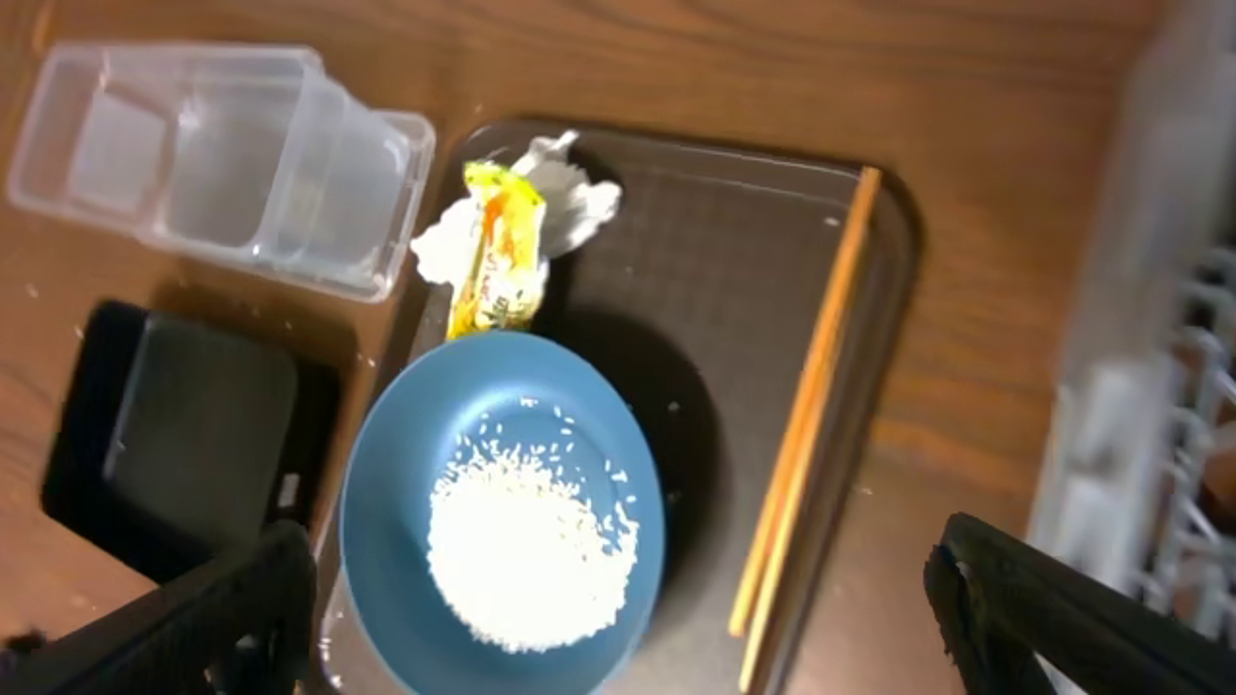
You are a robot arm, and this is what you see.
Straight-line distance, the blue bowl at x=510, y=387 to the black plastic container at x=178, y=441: 34.0 cm.
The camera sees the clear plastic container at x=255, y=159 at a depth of 53.7 cm.
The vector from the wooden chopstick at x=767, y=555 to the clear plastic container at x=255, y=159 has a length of 51.9 cm.
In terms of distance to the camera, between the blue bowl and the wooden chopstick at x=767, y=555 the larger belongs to the blue bowl.
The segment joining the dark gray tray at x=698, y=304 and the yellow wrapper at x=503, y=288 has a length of 11.8 cm.
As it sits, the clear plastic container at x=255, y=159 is 10.3 cm tall.
